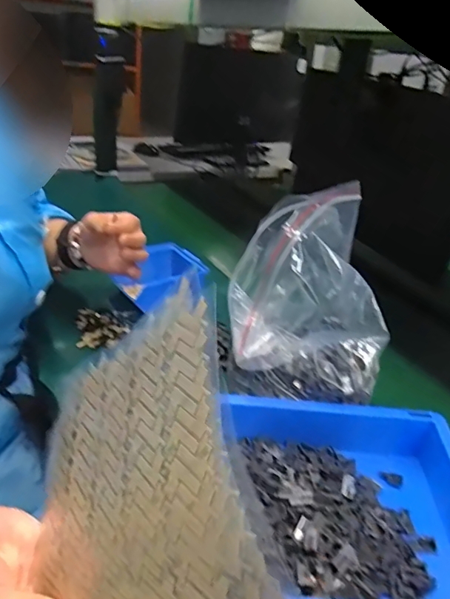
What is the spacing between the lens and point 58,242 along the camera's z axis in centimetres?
65.8

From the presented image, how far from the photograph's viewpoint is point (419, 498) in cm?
45.5

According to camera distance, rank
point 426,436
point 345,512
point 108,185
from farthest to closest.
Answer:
1. point 108,185
2. point 426,436
3. point 345,512

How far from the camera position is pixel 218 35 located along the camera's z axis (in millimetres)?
1321

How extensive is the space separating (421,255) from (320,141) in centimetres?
31.8

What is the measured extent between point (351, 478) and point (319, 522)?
0.07 metres

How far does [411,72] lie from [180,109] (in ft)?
2.89

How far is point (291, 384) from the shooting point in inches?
19.67

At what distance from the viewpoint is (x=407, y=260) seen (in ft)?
3.12

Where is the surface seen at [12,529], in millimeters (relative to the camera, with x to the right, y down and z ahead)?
(-134, 145, 298)

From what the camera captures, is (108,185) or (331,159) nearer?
(331,159)

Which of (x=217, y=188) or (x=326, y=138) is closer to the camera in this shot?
(x=326, y=138)

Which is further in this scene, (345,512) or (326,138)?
(326,138)

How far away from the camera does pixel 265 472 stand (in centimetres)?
44.0

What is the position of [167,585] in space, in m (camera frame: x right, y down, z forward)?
(-0.025, 0.125, 0.208)

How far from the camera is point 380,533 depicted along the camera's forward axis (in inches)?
16.09

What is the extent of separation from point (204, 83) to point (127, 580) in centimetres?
146.7

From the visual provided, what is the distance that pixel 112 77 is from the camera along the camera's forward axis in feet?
3.88

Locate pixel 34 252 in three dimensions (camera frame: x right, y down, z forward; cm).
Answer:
(-23.4, -5.8, 58.2)

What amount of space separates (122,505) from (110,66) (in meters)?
1.19

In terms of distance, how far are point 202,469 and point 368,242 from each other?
87.7 cm

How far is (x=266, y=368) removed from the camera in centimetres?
49.2

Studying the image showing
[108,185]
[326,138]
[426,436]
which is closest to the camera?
[426,436]
